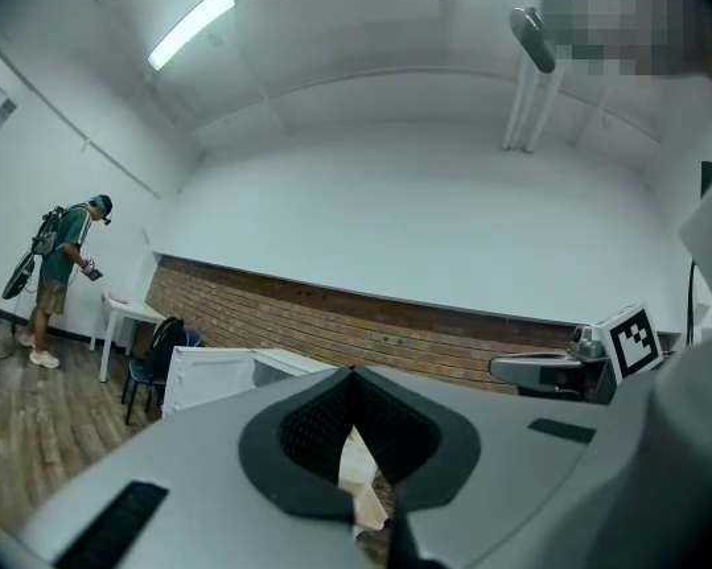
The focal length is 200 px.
the spot at (521, 255) range from camera (feet): 3.3
the spot at (201, 227) distance from viewpoint (feet): 5.5
direct distance the spot at (217, 201)–the spot at (374, 127) (feet): 5.9
the spot at (267, 223) distance to camera (feet): 4.8
the spot at (477, 128) distance from lens (feet): 4.5
